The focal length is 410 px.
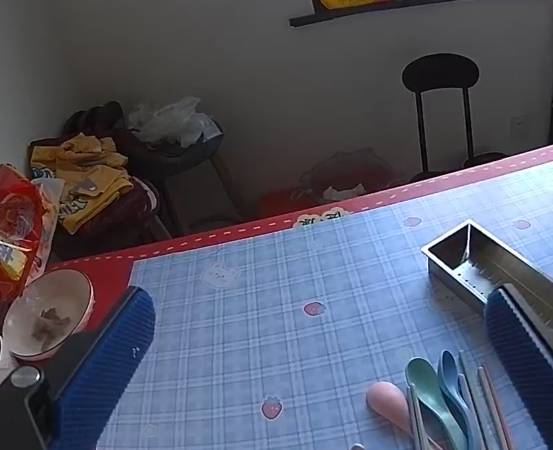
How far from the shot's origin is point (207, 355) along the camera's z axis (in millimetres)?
544

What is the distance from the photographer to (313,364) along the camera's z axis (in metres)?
0.498

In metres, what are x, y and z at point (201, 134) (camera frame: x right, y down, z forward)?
(-0.214, -0.250, 1.139)

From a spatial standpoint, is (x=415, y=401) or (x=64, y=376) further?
(x=415, y=401)

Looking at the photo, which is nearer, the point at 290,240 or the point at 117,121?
the point at 290,240

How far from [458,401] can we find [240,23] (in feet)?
3.851

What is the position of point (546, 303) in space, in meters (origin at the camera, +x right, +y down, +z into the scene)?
(0.349, 0.114, 0.455)

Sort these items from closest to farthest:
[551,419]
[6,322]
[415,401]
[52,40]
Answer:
[551,419]
[415,401]
[6,322]
[52,40]

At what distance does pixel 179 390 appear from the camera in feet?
1.669

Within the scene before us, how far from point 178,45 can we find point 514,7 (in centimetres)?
118.6

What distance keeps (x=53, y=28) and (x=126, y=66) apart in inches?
11.54

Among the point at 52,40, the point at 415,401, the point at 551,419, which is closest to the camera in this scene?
the point at 551,419

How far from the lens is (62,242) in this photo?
82.7cm

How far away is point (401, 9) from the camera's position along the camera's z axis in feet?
3.810

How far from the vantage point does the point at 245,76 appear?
4.165 ft

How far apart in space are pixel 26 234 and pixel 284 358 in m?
0.512

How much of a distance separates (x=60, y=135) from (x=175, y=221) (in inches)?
17.47

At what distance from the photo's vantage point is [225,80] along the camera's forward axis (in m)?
1.272

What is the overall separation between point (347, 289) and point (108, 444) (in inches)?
15.70

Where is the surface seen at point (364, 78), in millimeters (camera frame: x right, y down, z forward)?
(287, -485, 1294)

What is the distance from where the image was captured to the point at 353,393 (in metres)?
0.453

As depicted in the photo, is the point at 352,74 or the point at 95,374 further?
the point at 352,74

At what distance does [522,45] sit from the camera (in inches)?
49.11
